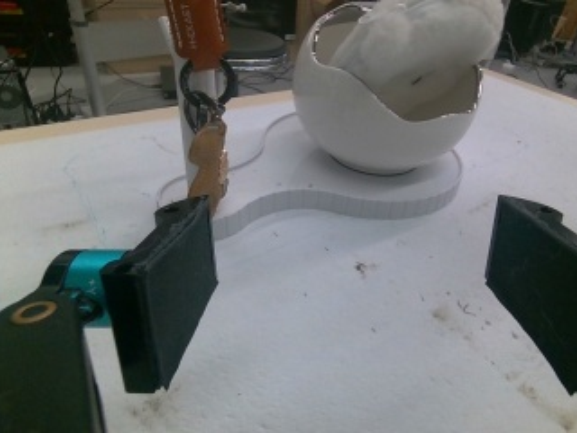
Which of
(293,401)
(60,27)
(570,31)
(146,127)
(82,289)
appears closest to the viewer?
(82,289)

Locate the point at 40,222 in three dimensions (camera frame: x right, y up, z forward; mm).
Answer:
(-146, -4, 241)

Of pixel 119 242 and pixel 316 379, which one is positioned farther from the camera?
pixel 119 242

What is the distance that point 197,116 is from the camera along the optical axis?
207 mm

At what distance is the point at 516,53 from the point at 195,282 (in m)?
4.19

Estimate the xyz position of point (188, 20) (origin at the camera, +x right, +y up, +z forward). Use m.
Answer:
(-0.044, 0.087, 0.175)

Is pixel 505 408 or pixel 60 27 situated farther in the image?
pixel 60 27

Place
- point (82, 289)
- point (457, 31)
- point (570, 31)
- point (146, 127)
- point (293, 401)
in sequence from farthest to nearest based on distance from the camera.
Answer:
point (570, 31) → point (146, 127) → point (457, 31) → point (293, 401) → point (82, 289)

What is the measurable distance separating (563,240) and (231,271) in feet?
0.55

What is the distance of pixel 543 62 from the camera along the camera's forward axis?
341.4 cm

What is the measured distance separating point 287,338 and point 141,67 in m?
2.39

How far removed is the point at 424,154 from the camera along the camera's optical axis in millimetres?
258

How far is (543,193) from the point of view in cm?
31.6

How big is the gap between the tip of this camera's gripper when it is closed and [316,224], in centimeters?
14.6

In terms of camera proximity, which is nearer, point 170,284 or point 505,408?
point 170,284

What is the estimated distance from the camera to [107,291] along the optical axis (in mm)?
70

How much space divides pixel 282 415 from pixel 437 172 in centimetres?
22.3

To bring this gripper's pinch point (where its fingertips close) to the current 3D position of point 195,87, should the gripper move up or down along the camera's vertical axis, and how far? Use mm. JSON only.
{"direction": "up", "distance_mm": 71}

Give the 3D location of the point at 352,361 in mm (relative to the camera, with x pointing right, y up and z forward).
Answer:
(29, -66, 176)

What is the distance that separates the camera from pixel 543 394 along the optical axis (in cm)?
16.7

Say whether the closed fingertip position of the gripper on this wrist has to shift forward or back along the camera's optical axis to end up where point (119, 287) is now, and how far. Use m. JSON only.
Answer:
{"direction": "back", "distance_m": 0.042}

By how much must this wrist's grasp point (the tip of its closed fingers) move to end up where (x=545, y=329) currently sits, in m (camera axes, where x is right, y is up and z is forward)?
(0.037, -0.018, -0.031)

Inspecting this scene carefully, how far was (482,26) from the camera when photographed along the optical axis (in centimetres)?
22.5

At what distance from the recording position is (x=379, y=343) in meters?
0.18

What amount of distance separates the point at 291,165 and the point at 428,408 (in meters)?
0.19

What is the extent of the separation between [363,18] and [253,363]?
0.19 meters

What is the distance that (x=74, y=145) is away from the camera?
0.32m
